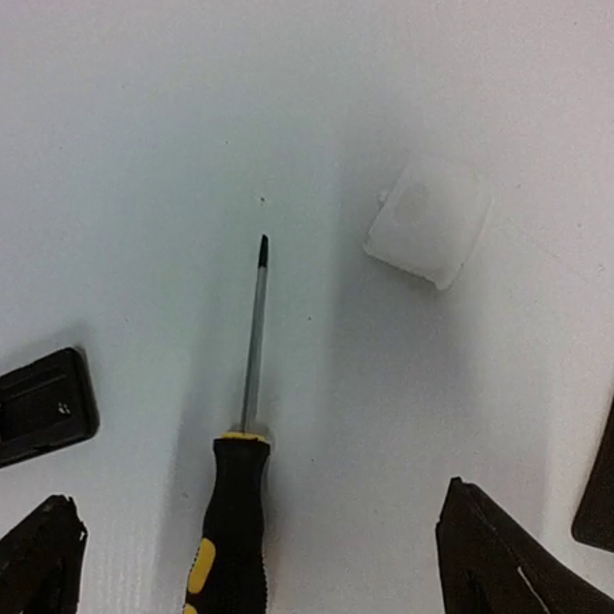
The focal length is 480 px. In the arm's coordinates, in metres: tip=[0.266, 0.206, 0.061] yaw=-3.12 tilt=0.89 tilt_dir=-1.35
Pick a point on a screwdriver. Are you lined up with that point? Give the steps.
Screwdriver: pixel (227, 578)
Where the gripper would land if lowered vertically: (298, 507)
Gap right in the picture ≈ -0.019 m
Gap up in the picture ≈ -0.022 m
Picture right, in the arm's axes = (cos(yaw), sin(yaw)) = (cos(-3.12), sin(-3.12)) = (-1.000, -0.022)
Picture up, in the arm's axes = (-sin(yaw), cos(yaw)) = (0.022, -1.000)
Move = gap right × picture right + gap up × picture up = -0.019 × (-1.000, -0.022) + (-0.022) × (0.022, -1.000) = (0.019, 0.022) m
Target = tip + move = (0.266, 0.206) + (0.019, 0.022) = (0.285, 0.228) m
Length of the move = √(0.019² + 0.022²) = 0.029 m
Lined up (within 0.02 m)? 0.029 ≥ 0.02, so no
